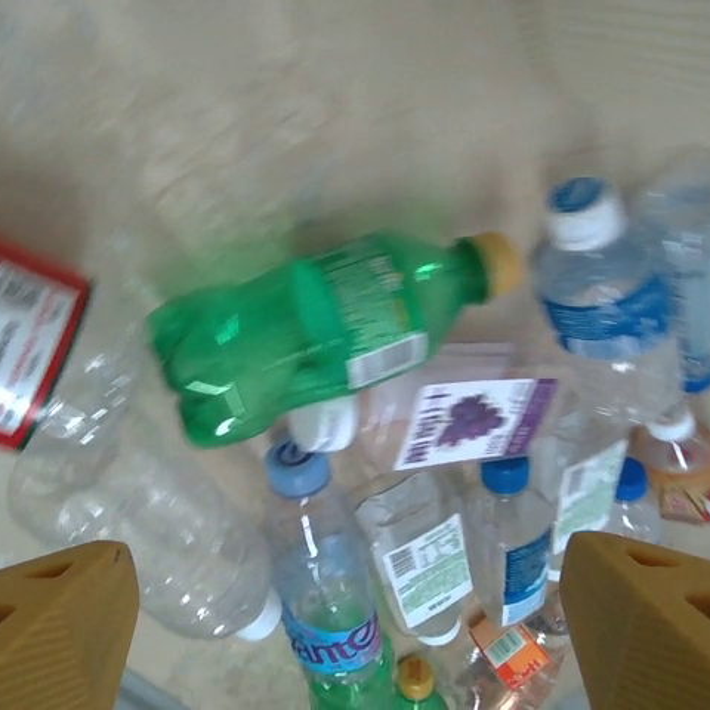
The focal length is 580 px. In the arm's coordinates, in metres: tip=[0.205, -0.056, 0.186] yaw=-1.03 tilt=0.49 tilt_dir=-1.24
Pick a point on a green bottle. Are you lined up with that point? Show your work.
Green bottle: pixel (317, 333)
Spot straight below the gripper: (138, 233)
Offset right in the picture ≈ 0.049 m
Offset up in the picture ≈ -0.028 m
Picture right, in the arm's axes = (cos(yaw), sin(yaw)) = (cos(-1.03), sin(-1.03)) = (0.515, -0.857)
Picture up, in the arm's axes = (-sin(yaw), cos(yaw)) = (0.857, 0.515)
Move = offset right * picture right + offset up * picture up = 0.049 * (0.515, -0.857) + (-0.028) * (0.857, 0.515) = (0.001, -0.056) m
New position = tip + move = (0.205, -0.056) + (0.001, -0.056) = (0.206, -0.112) m
Length of the move = sqrt(0.001^2 + (-0.056)^2) = 0.056 m
Lined up (within 0.02 m)? 0.056 >= 0.02, so no
